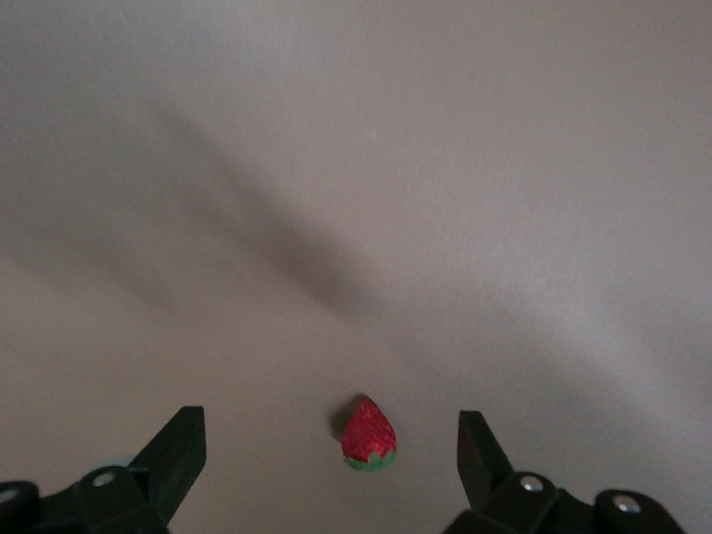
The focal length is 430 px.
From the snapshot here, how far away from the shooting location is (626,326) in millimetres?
245

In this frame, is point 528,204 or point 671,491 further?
point 671,491

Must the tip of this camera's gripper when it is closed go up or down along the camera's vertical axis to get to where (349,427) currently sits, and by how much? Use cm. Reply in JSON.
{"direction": "down", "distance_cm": 2.5}

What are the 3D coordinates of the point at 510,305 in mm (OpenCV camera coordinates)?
(84, 19, 240)

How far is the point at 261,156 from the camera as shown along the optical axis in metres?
0.216

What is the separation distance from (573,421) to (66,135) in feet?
1.049

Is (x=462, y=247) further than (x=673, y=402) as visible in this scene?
No

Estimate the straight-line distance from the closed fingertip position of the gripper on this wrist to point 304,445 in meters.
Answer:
0.103

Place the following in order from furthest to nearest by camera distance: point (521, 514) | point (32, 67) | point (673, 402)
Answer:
point (673, 402), point (32, 67), point (521, 514)

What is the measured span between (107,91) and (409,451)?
254 millimetres

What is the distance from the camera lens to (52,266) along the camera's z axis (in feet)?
0.740

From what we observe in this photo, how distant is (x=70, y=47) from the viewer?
20.2cm

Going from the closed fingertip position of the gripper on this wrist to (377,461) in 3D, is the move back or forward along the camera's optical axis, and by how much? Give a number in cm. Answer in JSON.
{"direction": "forward", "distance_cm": 6.6}

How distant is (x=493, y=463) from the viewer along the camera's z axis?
0.116 meters

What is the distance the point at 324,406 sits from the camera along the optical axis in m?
0.250

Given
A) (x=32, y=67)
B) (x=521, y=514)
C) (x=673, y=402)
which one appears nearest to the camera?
(x=521, y=514)

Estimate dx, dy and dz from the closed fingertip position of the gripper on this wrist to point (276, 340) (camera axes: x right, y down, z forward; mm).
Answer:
(-36, -24, 76)

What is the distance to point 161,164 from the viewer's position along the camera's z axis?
0.216 meters

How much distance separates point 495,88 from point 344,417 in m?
0.196

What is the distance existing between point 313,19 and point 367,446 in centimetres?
21.6

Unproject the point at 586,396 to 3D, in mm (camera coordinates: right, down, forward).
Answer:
(135, 74, 255)

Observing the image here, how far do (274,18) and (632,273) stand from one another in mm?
229

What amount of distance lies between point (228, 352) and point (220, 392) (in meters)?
0.025

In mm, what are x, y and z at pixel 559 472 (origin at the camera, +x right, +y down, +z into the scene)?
(125, 125, 267)

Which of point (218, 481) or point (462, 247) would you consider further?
point (218, 481)

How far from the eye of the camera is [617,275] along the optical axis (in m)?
0.237

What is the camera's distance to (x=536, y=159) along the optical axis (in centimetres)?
22.1
